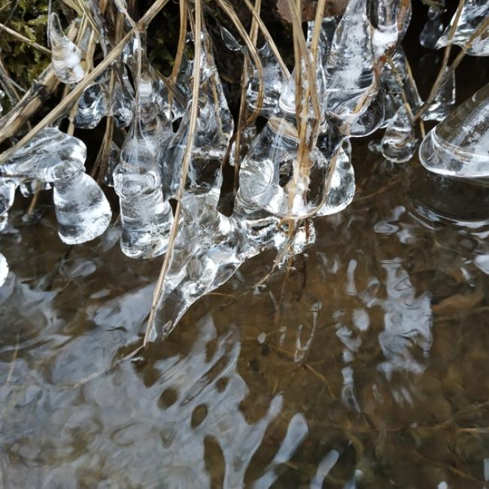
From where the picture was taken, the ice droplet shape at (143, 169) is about 17.6 inches away.
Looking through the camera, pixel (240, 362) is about 18.5 inches away.
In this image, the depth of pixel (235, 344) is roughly 18.7 inches.
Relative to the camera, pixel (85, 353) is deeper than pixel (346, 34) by 2.5 inches.
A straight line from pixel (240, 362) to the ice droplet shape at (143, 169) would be 4.8 inches long.
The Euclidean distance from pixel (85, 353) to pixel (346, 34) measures 9.1 inches.
